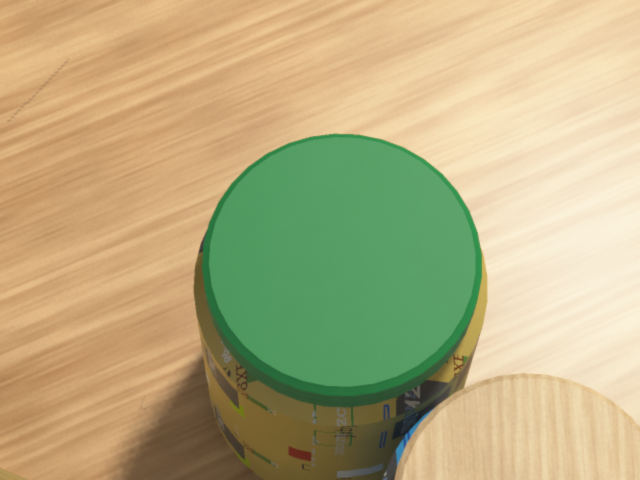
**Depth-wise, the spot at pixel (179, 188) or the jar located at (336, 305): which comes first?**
The jar located at (336, 305).

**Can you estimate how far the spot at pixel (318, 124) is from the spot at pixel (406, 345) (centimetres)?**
17cm.

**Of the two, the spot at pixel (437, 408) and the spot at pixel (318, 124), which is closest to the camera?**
The spot at pixel (437, 408).

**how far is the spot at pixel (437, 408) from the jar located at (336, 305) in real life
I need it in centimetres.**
4cm.

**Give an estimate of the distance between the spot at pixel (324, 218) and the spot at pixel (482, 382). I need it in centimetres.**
6cm.

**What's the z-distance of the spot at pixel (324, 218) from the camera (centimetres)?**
49cm.

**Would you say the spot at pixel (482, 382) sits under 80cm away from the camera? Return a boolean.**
True

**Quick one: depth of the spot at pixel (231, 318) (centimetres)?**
48cm.

